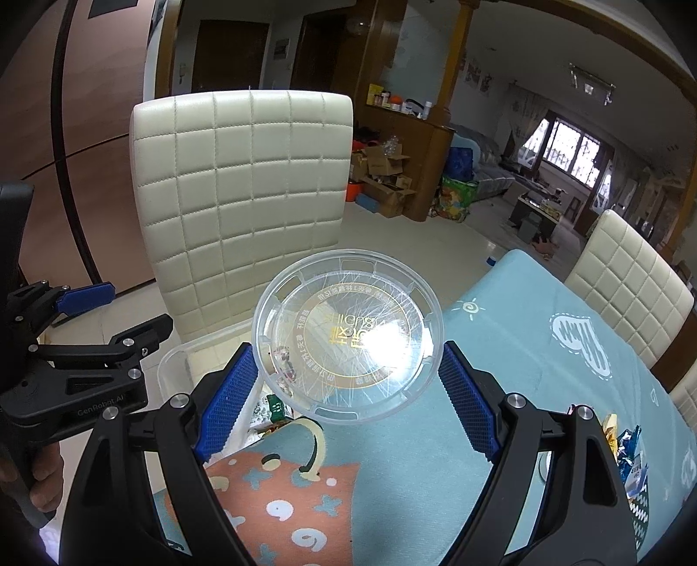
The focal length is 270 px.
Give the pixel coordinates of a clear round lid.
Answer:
(349, 331)

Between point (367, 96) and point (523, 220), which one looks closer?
point (367, 96)

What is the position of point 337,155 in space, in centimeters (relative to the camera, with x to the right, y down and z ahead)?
(-1.9, -22.6, 45.3)

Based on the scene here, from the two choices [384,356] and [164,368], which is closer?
[384,356]

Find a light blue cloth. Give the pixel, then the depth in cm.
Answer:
(523, 348), 27.5 cm

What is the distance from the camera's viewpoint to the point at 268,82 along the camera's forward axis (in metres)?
2.924

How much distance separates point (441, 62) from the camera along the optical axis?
167.1 centimetres

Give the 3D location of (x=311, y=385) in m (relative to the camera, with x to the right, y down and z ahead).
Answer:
(-0.016, 0.046, 0.108)

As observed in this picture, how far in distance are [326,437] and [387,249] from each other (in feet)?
5.549

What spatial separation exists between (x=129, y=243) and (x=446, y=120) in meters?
2.298

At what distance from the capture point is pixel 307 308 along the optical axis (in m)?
0.131

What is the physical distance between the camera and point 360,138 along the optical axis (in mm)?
2095

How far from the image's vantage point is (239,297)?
0.511 m

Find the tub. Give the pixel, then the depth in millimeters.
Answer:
(174, 362), 336 millimeters

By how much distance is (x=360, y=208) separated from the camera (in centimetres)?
222.3

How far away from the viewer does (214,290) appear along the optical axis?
459 mm

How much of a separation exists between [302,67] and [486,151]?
3291mm

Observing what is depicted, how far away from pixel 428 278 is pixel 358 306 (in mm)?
1588

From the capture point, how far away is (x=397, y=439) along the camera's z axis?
0.180 m

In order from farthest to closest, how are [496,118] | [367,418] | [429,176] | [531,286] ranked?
[496,118]
[429,176]
[531,286]
[367,418]
